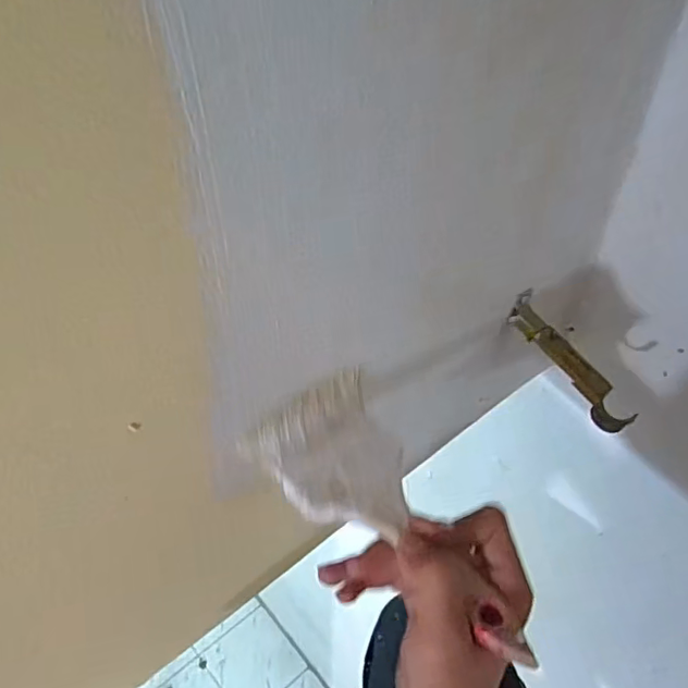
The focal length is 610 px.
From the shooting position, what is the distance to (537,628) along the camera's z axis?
0.97 meters

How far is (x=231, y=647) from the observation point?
2385 millimetres

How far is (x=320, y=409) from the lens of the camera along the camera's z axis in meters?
0.38

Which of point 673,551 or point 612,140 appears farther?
point 673,551

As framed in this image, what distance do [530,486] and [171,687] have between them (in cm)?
202.8

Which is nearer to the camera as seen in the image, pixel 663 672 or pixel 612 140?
pixel 612 140

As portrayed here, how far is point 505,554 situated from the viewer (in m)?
0.33

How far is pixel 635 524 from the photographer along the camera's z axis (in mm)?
705

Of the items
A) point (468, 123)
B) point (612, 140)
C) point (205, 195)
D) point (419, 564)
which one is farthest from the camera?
point (612, 140)

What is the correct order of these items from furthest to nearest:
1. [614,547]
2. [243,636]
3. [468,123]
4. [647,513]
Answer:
[243,636] → [614,547] → [647,513] → [468,123]

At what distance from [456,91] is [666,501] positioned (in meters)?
0.52

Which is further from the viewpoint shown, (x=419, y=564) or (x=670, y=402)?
(x=670, y=402)

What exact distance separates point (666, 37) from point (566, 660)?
890 mm

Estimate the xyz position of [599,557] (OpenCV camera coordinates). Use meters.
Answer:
(0.329, 0.275, 0.787)

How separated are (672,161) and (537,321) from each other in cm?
16.5

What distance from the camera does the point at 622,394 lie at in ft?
2.07

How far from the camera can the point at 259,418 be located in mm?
349

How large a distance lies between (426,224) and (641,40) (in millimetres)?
208

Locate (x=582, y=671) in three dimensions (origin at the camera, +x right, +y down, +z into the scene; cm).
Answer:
(36.7, 50.2, 93.8)

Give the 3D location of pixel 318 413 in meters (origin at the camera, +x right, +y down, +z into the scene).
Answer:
(-0.016, 0.042, 0.375)

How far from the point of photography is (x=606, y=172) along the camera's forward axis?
488mm

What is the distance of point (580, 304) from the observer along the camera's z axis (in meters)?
0.62

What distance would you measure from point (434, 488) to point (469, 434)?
0.456 feet
